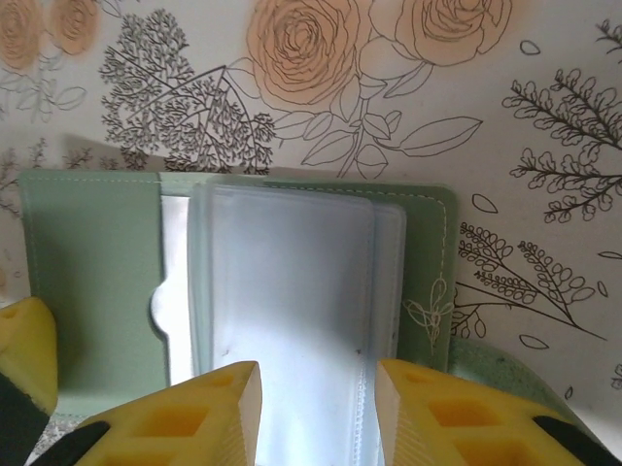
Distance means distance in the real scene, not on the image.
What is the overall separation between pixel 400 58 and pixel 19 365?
0.146 m

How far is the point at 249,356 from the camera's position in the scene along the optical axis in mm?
125

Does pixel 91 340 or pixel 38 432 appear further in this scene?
pixel 91 340

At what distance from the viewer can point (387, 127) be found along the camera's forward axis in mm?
103

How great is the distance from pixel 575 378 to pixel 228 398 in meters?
0.083

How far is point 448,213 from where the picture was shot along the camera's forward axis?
99 mm

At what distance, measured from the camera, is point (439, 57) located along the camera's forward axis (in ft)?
0.311

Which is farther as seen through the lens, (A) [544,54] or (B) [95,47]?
(B) [95,47]

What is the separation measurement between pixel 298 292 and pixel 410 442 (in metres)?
0.057

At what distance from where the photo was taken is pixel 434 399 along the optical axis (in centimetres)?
7.0

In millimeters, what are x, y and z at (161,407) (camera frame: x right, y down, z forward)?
(-28, 32, 70)

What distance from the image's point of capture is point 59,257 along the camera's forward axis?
0.486ft

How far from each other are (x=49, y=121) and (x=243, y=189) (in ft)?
0.372

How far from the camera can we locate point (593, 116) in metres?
0.083

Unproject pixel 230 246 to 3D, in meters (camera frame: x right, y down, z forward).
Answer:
(-0.027, 0.004, 0.121)

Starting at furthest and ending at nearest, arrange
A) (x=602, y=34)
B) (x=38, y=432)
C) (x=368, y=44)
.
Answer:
(x=38, y=432), (x=368, y=44), (x=602, y=34)

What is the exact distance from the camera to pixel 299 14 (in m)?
0.109
